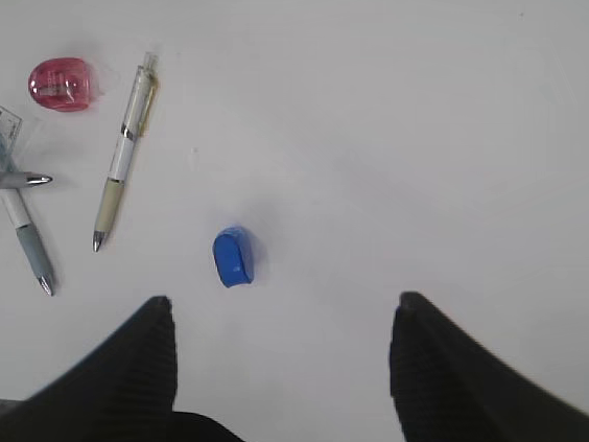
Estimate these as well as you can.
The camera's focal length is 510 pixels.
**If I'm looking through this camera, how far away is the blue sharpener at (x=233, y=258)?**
~33.5 cm.

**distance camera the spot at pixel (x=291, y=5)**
~35.6 cm.

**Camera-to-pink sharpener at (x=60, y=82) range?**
~36.1 cm.

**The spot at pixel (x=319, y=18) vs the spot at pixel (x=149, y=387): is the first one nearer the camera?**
No.

